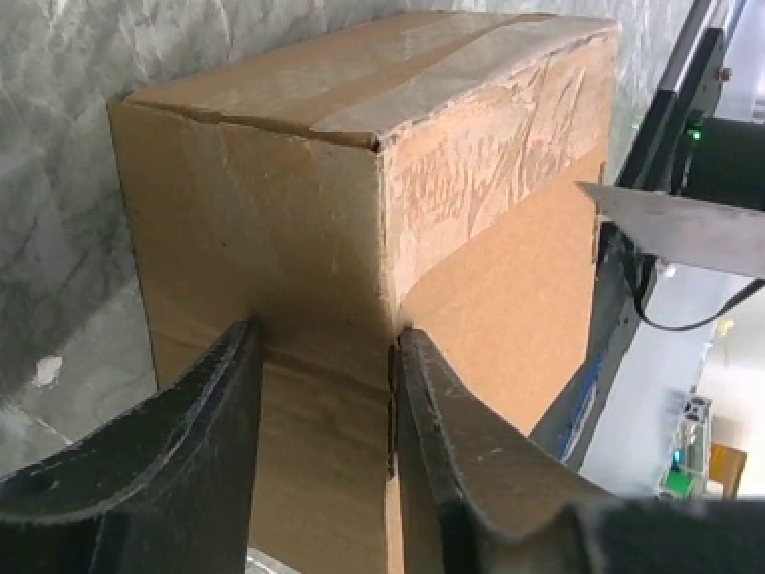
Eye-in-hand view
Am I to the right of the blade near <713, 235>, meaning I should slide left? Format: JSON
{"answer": false}
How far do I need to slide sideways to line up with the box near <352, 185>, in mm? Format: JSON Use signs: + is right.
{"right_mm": 5}
